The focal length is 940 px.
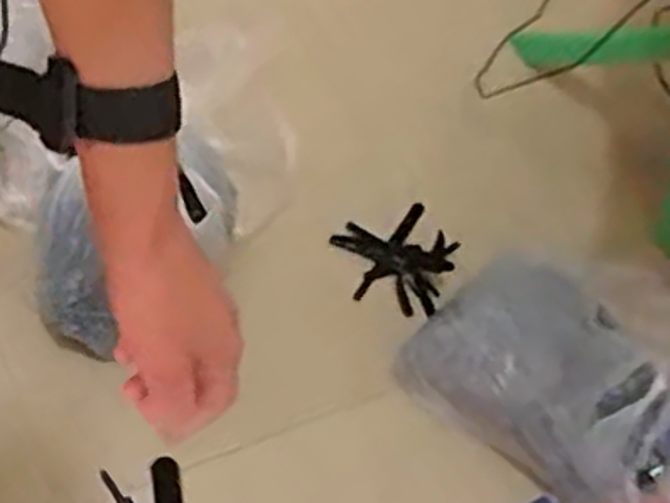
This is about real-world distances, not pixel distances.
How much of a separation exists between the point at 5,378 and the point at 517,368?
1.886 feet

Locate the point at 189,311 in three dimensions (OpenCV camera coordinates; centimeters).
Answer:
(-6.3, 2.6, 40.2)

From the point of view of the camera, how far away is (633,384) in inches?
44.95

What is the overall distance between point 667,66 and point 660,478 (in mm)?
562

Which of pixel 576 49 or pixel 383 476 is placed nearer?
pixel 383 476

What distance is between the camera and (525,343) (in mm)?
1102

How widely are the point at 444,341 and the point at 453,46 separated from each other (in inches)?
26.25

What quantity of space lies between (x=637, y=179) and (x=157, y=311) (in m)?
1.138

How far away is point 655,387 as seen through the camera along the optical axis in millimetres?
1134

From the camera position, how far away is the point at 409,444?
3.796ft

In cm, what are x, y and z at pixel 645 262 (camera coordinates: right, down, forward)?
(38.3, 2.4, 136.2)

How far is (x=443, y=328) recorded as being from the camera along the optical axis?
3.819ft

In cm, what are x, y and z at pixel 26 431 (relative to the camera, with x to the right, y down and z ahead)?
(-34.6, 20.2, 100.1)

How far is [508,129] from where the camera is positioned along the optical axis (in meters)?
1.505

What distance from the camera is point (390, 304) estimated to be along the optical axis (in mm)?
1245

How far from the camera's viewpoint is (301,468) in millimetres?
1149

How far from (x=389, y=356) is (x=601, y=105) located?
511mm

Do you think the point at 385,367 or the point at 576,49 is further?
the point at 576,49

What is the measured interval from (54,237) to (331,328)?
0.404m

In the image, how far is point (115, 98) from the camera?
363 millimetres
